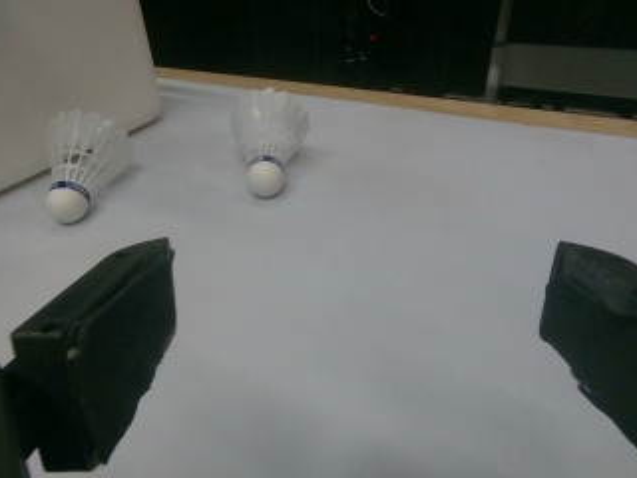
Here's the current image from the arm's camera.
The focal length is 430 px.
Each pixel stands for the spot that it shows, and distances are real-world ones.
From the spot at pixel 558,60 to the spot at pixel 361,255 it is 167.0 centimeters.
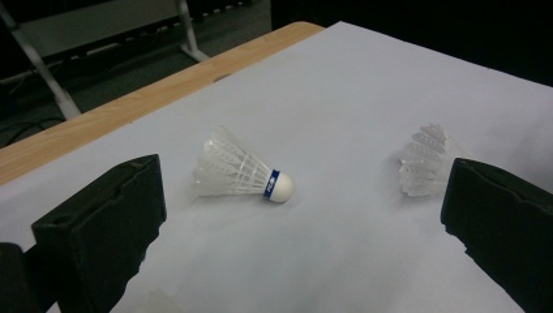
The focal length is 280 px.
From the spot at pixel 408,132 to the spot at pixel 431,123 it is 3.2 centimeters.
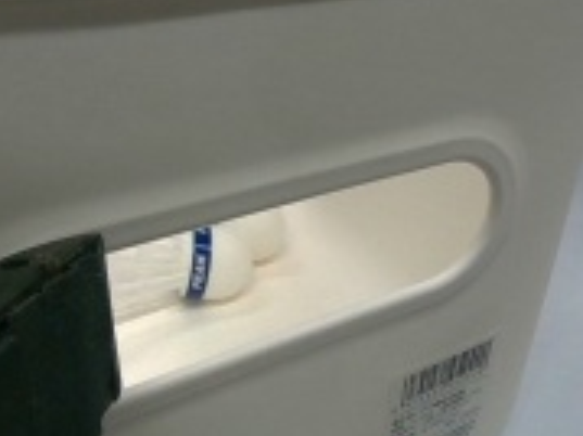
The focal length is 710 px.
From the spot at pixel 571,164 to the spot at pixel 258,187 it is 7.1 centimeters.
